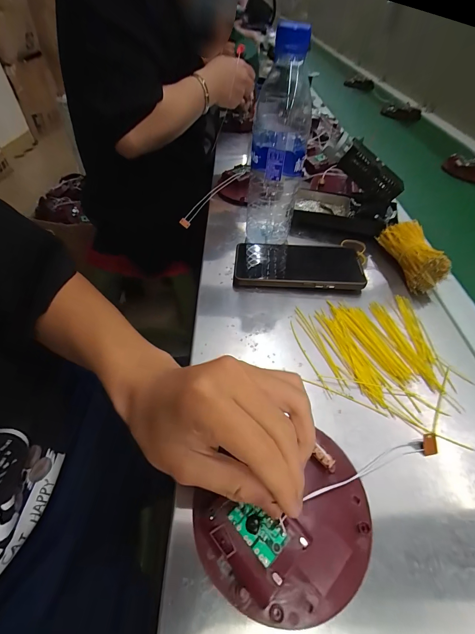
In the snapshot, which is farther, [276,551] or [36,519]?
[36,519]

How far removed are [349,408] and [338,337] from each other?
0.252 feet

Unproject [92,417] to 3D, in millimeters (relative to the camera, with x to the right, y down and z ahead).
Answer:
(-237, 163, 462)

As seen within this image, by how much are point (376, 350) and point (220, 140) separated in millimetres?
709

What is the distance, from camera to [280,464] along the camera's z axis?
152 mm

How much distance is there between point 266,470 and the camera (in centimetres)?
14.6

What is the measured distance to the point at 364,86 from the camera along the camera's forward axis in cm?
102.5

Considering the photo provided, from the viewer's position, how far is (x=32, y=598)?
353 millimetres

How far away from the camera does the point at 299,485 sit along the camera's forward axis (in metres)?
0.164

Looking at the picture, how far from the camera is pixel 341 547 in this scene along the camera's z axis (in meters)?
0.186

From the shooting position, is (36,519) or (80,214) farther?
(80,214)

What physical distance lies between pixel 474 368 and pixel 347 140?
0.996ft

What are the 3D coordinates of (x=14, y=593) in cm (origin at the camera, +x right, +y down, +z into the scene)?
(-27.6, 34.0, 35.0)

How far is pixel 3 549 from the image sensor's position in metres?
0.239

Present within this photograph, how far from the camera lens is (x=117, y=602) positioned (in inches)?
14.70

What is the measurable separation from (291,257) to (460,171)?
1.406ft

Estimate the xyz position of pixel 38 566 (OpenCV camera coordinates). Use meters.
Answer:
(-0.262, 0.329, 0.375)

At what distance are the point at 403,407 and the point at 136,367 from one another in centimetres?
23.6

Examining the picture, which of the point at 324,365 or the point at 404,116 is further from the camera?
the point at 404,116

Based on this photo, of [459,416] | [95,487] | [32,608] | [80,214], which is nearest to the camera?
[459,416]

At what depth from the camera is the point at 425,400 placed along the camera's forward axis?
0.262 meters

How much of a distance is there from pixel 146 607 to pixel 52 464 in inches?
10.07

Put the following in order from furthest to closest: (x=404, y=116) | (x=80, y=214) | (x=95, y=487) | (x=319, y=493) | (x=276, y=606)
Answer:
(x=80, y=214) → (x=404, y=116) → (x=95, y=487) → (x=319, y=493) → (x=276, y=606)
